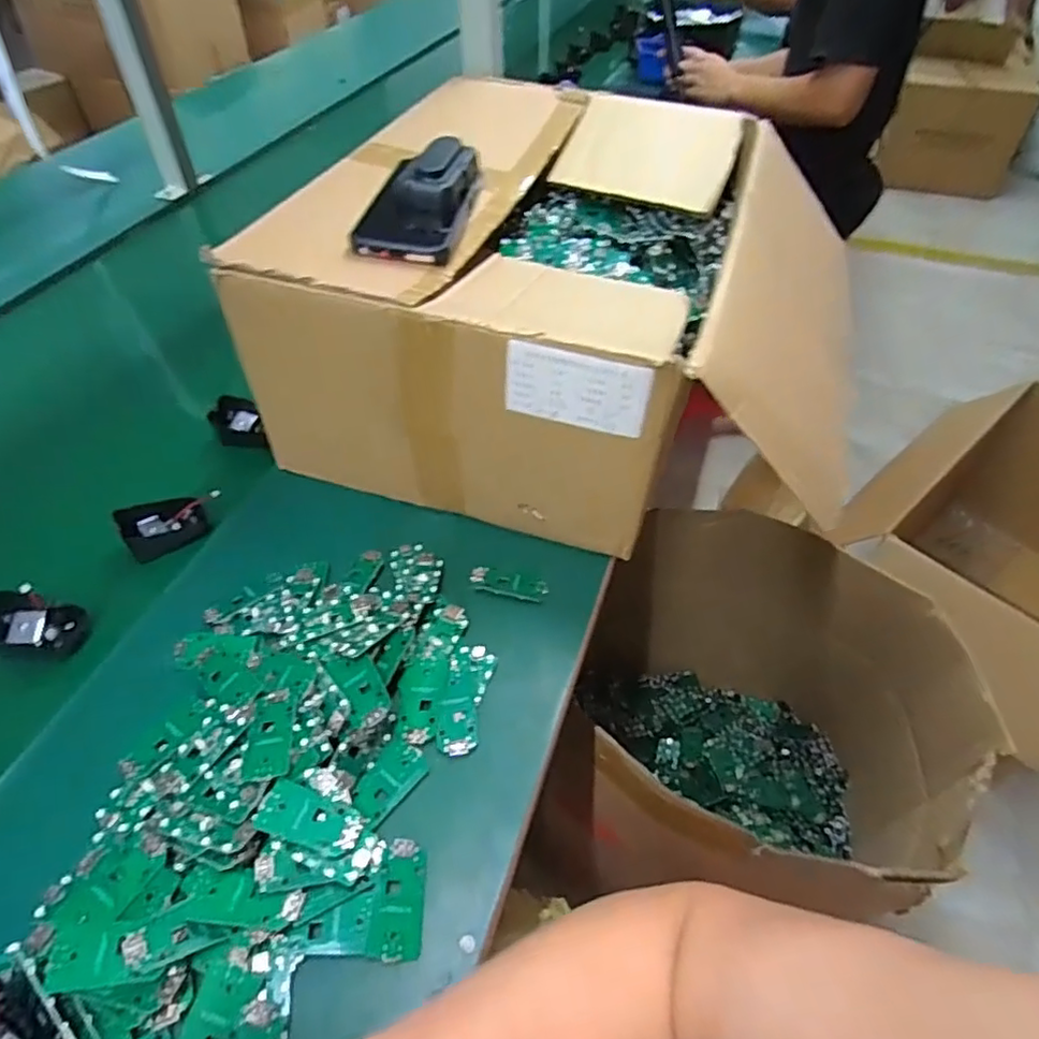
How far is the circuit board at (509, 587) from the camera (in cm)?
55.1
